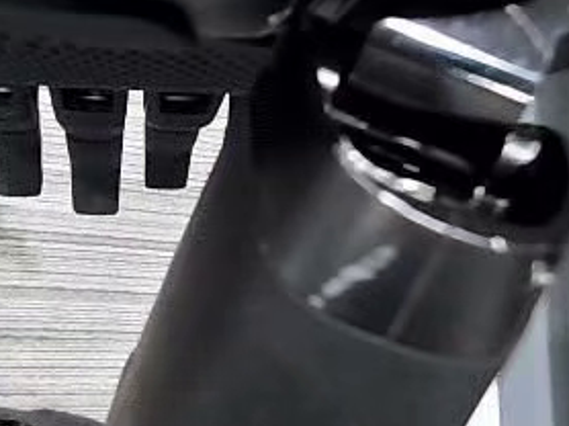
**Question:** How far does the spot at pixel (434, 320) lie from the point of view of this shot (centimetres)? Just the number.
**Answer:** 6.6

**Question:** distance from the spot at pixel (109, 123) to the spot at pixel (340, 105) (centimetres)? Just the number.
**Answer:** 8.6

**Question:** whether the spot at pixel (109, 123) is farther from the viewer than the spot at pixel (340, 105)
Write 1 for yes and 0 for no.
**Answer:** 1

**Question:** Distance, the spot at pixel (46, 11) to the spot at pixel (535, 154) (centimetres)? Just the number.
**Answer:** 5.5

